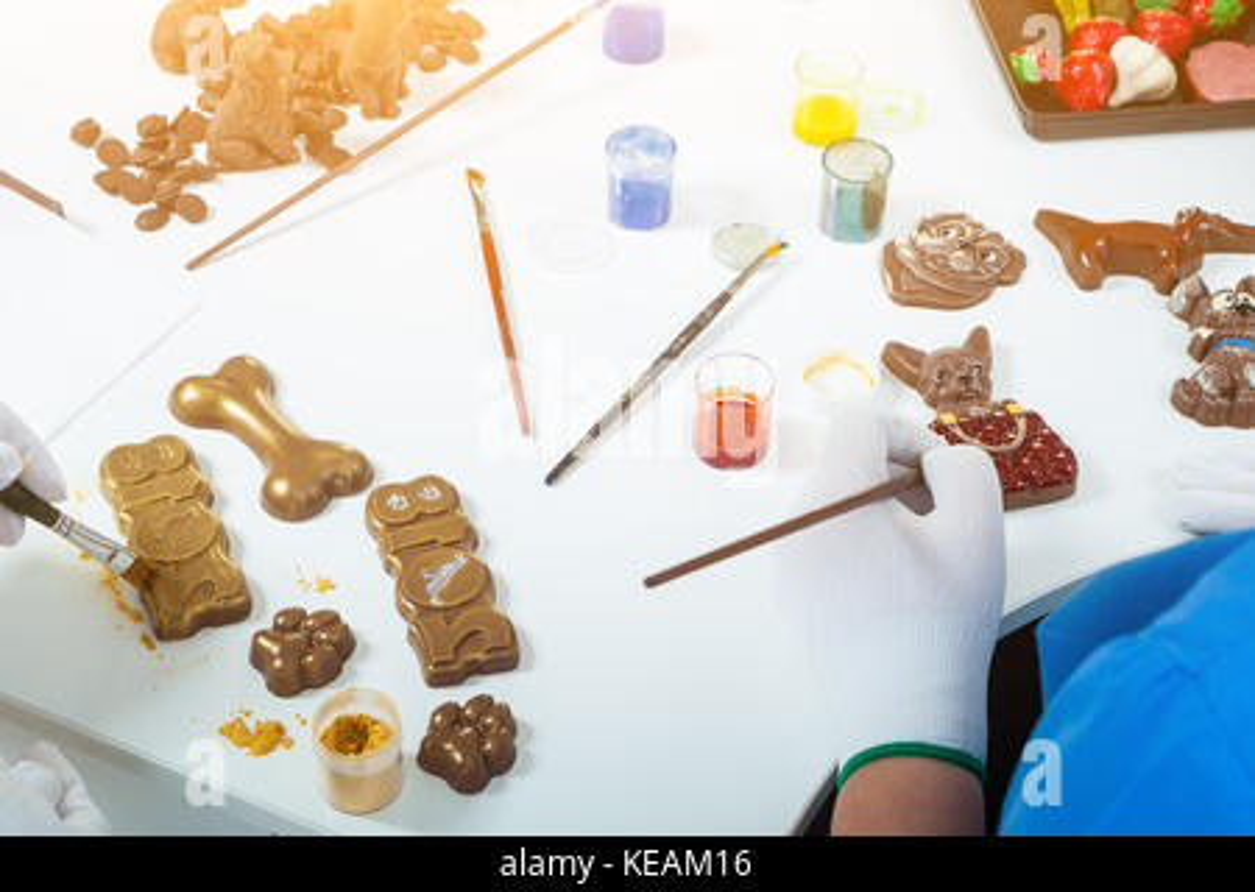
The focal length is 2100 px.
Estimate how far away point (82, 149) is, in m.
1.225
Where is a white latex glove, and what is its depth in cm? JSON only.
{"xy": [899, 595], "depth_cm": 96.8}
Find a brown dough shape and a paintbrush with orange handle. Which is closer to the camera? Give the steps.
Brown dough shape: at (442, 581), depth ≈ 98.1 cm
Paintbrush with orange handle: at (497, 294), depth ≈ 111.3 cm
Comparison: 98.1 < 111.3
Closer to the camera: brown dough shape
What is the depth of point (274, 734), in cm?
93.1
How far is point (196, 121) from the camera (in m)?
1.222
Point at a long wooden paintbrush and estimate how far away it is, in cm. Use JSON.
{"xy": [790, 528], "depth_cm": 94.3}
